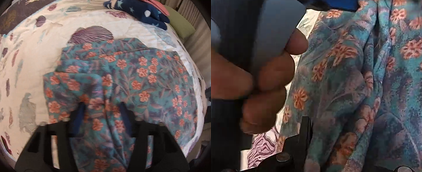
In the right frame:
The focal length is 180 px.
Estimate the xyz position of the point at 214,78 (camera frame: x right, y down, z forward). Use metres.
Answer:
(-0.042, -0.003, 0.065)

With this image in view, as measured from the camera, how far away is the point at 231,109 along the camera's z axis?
3.09 inches

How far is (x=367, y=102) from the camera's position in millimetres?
104

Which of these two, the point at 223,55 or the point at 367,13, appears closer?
the point at 223,55

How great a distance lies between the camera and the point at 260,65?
0.276 ft

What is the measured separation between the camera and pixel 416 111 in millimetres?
88

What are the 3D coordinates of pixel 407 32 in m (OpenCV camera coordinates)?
(0.066, -0.038, 0.114)

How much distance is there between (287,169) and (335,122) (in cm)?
3.6

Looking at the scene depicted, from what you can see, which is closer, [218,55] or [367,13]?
[218,55]

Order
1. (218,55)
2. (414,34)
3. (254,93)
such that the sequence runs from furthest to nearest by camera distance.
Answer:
(414,34)
(254,93)
(218,55)

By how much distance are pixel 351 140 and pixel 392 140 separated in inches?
1.00

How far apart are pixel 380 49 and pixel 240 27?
0.095 m

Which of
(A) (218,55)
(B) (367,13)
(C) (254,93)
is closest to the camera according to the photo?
(A) (218,55)

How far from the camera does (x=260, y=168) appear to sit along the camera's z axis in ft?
0.253

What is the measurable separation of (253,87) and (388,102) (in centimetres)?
7.9

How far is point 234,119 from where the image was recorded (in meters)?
0.081

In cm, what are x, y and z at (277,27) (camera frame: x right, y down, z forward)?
(-1.8, -2.7, 7.9)

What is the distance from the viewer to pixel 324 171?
84mm

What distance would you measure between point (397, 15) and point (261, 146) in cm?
22.8

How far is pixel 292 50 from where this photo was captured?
98 mm

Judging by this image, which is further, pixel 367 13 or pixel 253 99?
pixel 367 13

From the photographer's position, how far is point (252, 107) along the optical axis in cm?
8.3

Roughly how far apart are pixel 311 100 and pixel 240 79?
77 mm
